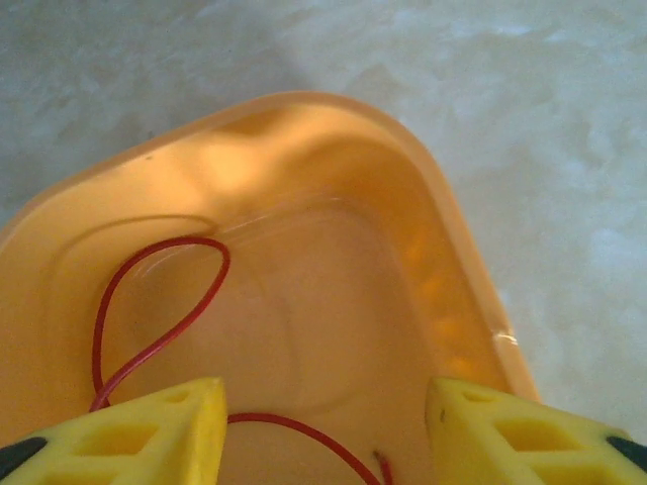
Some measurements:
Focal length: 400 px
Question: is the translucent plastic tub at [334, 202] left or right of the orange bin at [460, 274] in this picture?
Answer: left

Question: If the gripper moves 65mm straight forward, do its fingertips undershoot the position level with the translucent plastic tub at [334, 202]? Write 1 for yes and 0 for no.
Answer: 1

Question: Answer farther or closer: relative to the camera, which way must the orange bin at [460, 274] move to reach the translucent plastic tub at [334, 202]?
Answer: farther

